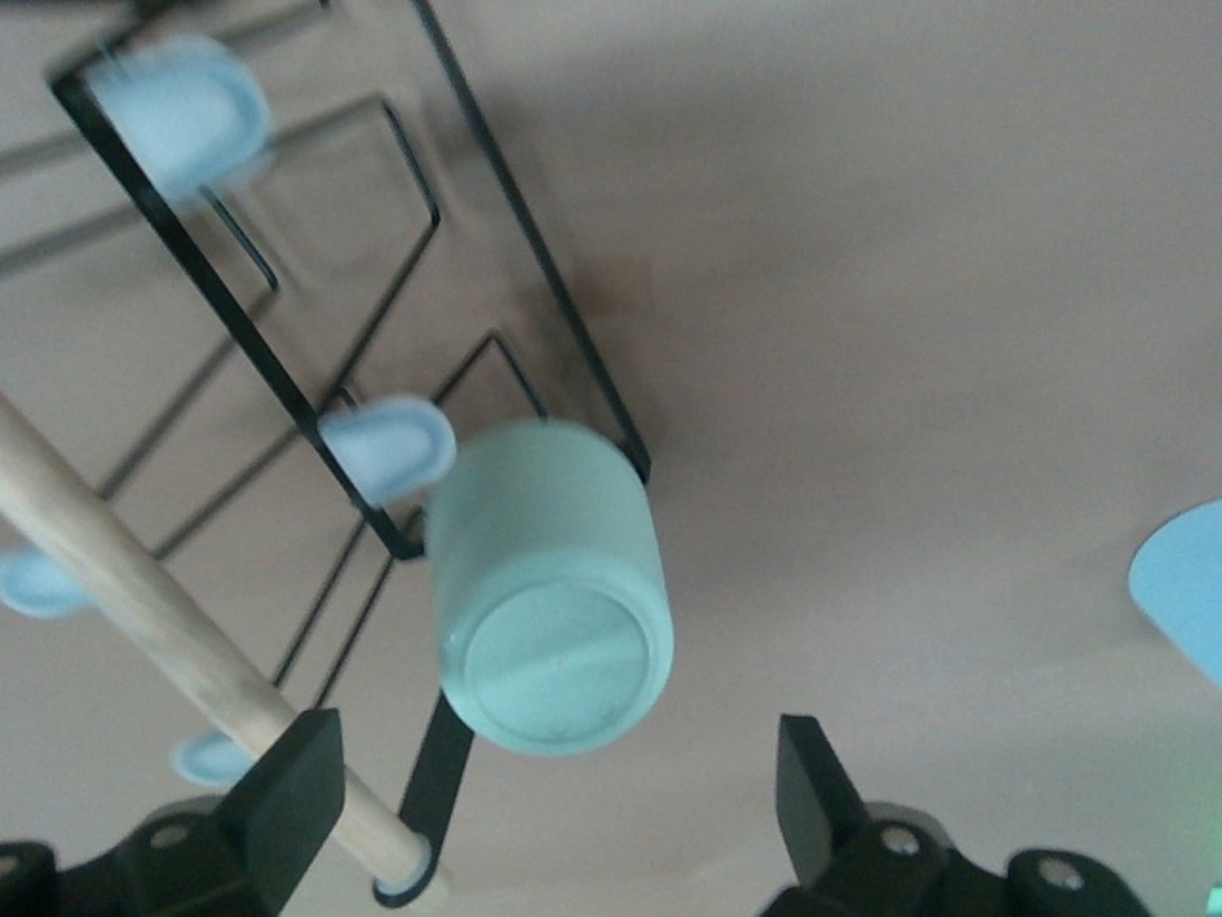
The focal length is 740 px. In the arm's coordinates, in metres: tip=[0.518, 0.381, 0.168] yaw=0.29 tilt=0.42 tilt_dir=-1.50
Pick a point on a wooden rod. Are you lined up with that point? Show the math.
Wooden rod: pixel (174, 612)
Going straight down, the gripper lands at: (588, 604)
Error right in the image ≈ -0.082 m
Error up in the image ≈ 0.030 m
Image right, in the arm's axes = (cos(yaw), sin(yaw)) = (cos(0.29), sin(0.29)) = (0.958, 0.286)
Image up, in the arm's axes = (-sin(yaw), cos(yaw)) = (-0.286, 0.958)
Move = error right × image right + error up × image up = -0.082 × (0.958, 0.286) + 0.030 × (-0.286, 0.958) = (-0.087, 0.005) m
Target = tip + move = (0.518, 0.381) + (-0.087, 0.005) = (0.431, 0.386) m
Distance to move = √((-0.087)² + 0.005²) = 0.087 m
Lined up (within 0.02 m)? 0.087 ≥ 0.02, so no
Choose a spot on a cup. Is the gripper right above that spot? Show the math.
Cup: pixel (550, 591)
Going straight down, the gripper lands at: (588, 604)
Error right in the image ≈ -0.010 m
Error up in the image ≈ 0.004 m
Image right, in the arm's axes = (cos(yaw), sin(yaw)) = (cos(0.29), sin(0.29)) = (0.958, 0.286)
Image up, in the arm's axes = (-sin(yaw), cos(yaw)) = (-0.286, 0.958)
Move = error right × image right + error up × image up = -0.010 × (0.958, 0.286) + 0.004 × (-0.286, 0.958) = (-0.011, 0.001) m
Target = tip + move = (0.518, 0.381) + (-0.011, 0.001) = (0.507, 0.382) m
Distance to move = √((-0.011)² + 0.001²) = 0.011 m
Lined up (within 0.02 m)? 0.011 < 0.02, so yes
